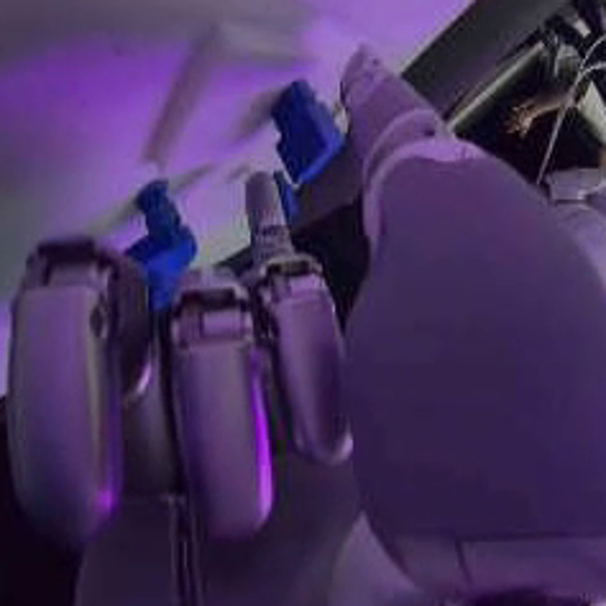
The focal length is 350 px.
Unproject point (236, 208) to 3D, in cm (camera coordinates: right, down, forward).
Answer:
(-4.5, -5.0, 22.8)

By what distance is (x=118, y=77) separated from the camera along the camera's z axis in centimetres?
7.5

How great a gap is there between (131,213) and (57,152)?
59 millimetres

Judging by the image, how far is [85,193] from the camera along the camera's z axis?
0.104 metres

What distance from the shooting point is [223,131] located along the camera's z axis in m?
0.121

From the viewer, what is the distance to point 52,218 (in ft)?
0.327

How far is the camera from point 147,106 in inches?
3.57

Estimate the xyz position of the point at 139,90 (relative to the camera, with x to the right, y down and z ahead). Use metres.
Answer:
(-0.047, -0.045, 0.084)

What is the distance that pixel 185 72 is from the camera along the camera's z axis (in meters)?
0.089

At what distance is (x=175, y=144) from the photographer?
107 mm

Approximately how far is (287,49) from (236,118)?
1.11 inches

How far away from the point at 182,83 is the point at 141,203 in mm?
54

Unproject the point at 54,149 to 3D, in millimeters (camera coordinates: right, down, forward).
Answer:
(-69, -30, 78)

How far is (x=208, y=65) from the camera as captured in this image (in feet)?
0.283

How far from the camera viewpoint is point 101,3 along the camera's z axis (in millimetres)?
55
